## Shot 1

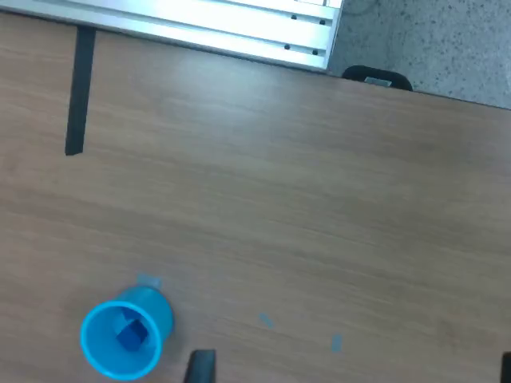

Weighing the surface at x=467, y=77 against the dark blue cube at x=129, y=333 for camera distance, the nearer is the dark blue cube at x=129, y=333.
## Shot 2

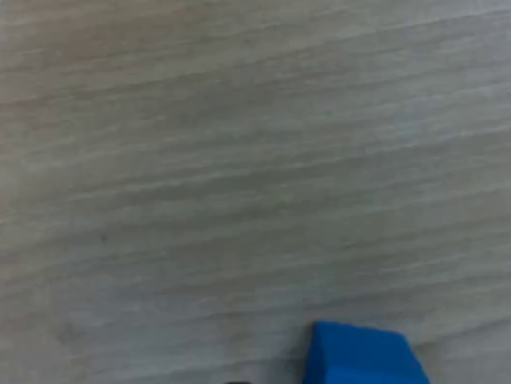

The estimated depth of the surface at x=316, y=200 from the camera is six inches.
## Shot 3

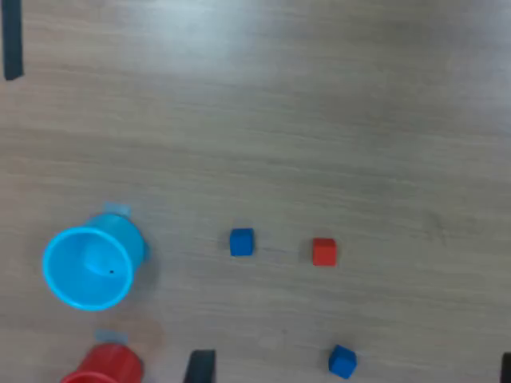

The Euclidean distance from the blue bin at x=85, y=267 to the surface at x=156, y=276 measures three inches.
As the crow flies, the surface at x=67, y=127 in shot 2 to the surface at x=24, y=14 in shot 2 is one inch.
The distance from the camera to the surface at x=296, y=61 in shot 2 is six inches.
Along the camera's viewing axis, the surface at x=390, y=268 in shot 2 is seven inches out.
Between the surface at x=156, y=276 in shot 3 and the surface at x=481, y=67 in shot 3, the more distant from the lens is the surface at x=156, y=276 in shot 3.
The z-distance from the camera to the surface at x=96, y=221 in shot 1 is twenty-five inches.
